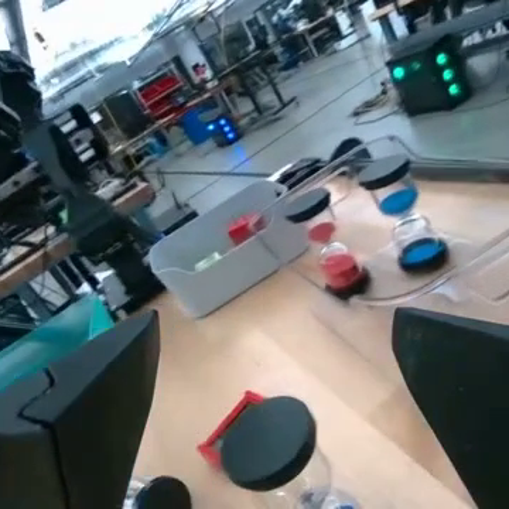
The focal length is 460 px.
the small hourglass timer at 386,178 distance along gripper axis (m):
0.283
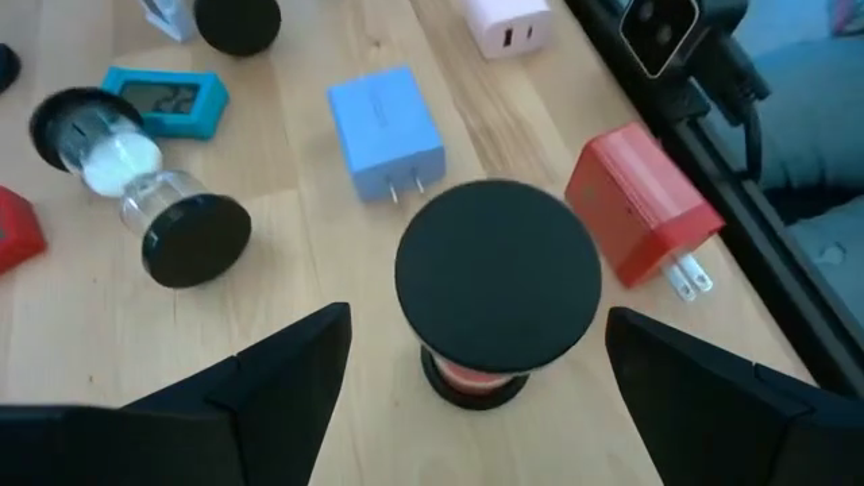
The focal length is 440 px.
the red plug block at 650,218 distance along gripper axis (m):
0.062
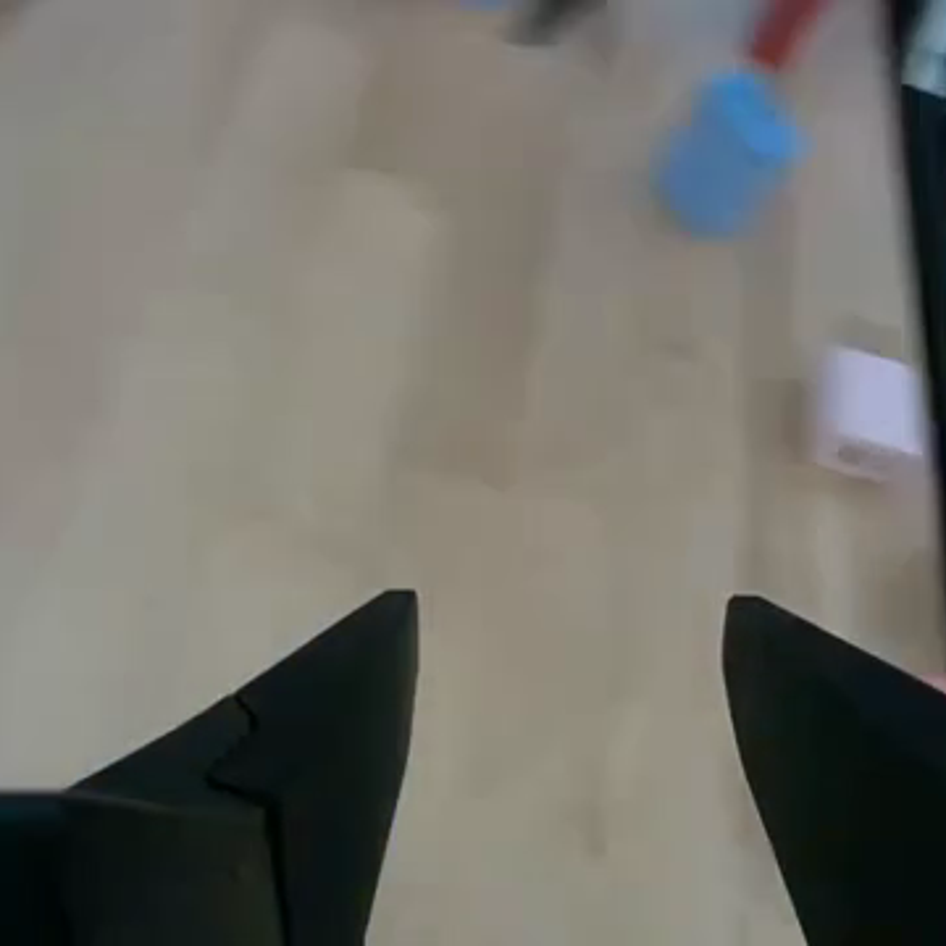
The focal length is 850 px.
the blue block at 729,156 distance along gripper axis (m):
0.283
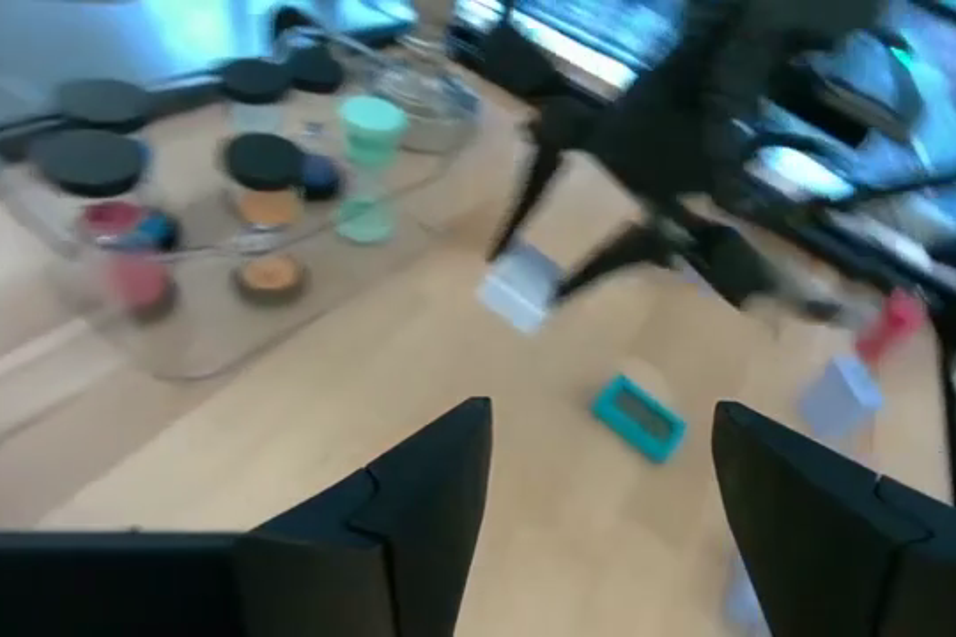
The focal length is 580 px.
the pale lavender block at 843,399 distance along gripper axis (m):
0.281
